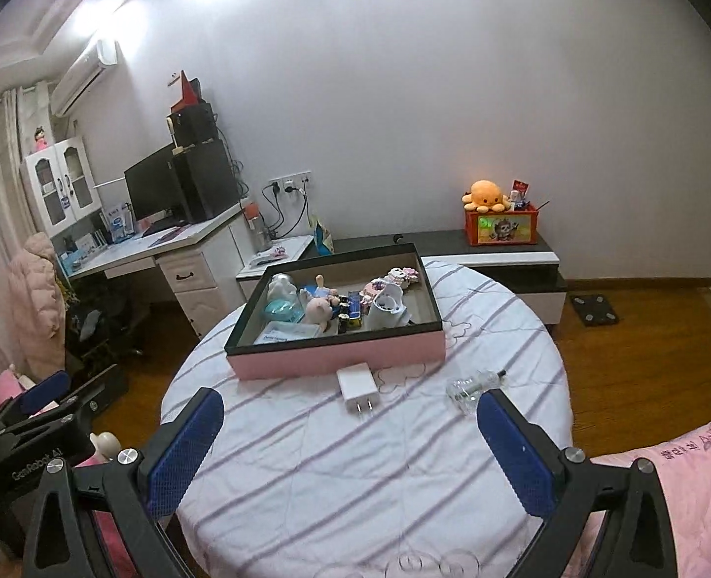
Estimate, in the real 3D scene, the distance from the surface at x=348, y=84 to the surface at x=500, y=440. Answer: Best guess: 1494 mm.
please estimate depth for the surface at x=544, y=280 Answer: Close to 1135 mm.
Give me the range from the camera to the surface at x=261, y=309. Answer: The depth is 496 mm.
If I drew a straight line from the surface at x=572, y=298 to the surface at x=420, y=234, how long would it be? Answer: Best guess: 953 mm.
